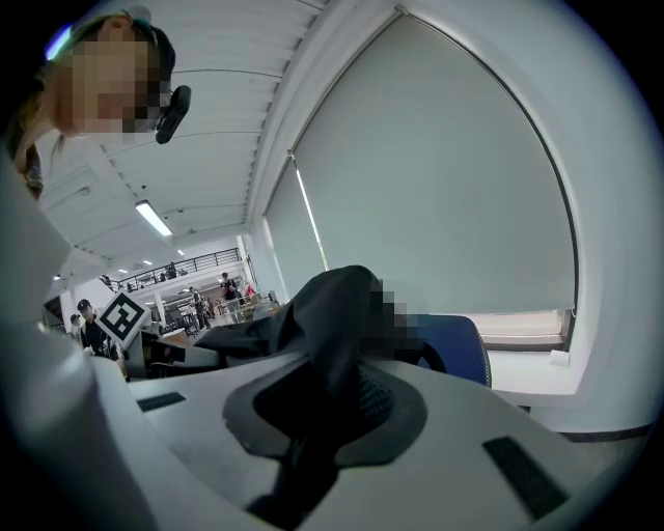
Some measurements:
For the surface at (188, 235) and the surface at (282, 187), which is farther from the camera? Answer: The surface at (188, 235).
Tell me the distance from the camera to the surface at (352, 198). I need it in cm. Answer: About 115 cm.
Does the surface at (278, 141) or the surface at (234, 182) sit farther from the camera? Answer: The surface at (234, 182).
Depth of the surface at (353, 220) from the viewer, in cm? Answer: About 121 cm.
Tell me if the surface at (250, 212) is beyond 200 cm from the camera. True or false? Answer: True.
